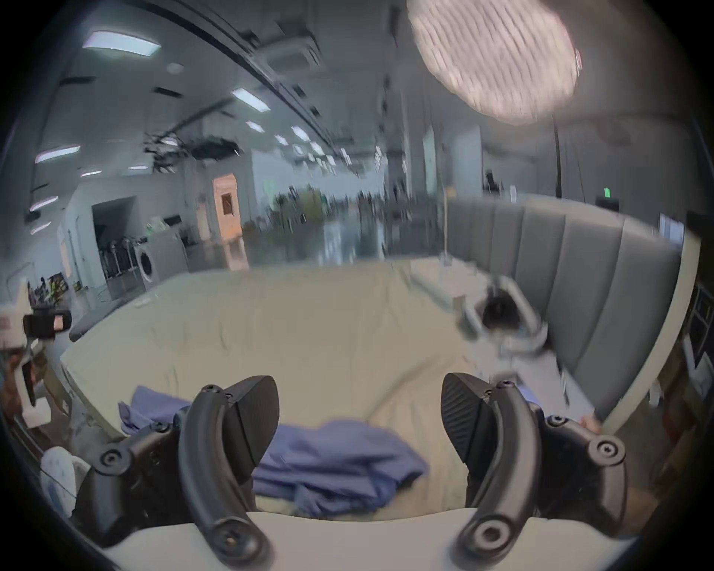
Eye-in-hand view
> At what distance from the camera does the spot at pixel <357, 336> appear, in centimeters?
53 cm.
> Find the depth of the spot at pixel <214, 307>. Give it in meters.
0.70 m.
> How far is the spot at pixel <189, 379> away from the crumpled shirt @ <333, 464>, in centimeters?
39 cm.
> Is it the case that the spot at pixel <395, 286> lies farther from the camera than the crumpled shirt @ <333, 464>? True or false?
True.
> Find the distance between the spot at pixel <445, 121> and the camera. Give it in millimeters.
4537 mm.
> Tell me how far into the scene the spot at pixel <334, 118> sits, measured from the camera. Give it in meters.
5.79 m.
